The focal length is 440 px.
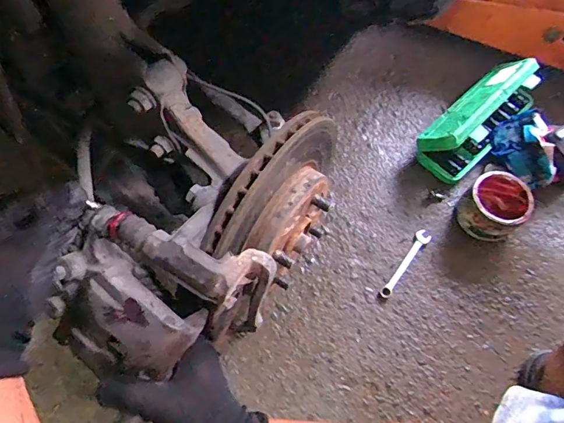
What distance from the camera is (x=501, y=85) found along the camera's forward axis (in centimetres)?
81.6

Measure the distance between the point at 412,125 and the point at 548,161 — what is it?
254 mm

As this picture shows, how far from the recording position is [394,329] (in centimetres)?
72.0

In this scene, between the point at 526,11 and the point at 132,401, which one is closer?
the point at 132,401

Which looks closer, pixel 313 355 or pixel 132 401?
pixel 132 401

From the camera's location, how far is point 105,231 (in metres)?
0.35

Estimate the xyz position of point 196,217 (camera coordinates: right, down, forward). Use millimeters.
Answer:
(-68, 5, 344)

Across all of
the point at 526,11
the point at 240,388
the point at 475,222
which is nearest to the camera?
the point at 240,388

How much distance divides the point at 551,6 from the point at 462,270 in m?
0.55

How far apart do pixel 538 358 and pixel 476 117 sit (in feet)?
1.36

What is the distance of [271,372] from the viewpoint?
2.254ft

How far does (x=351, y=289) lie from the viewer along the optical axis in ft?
2.44

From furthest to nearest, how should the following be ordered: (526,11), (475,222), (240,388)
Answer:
1. (526,11)
2. (475,222)
3. (240,388)

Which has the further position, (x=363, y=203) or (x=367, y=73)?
(x=367, y=73)

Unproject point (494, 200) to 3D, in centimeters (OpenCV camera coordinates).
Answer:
(39.3, -2.1, 80.3)

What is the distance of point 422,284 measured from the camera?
75.2cm

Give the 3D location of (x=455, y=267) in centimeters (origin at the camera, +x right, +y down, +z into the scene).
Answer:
(30.4, 9.8, 76.4)

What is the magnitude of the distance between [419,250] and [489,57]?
0.48 metres

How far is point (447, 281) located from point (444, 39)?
545 millimetres

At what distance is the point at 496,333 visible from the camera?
72.2 cm

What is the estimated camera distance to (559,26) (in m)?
0.86

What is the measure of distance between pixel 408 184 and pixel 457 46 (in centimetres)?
36.1

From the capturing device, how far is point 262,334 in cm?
70.7
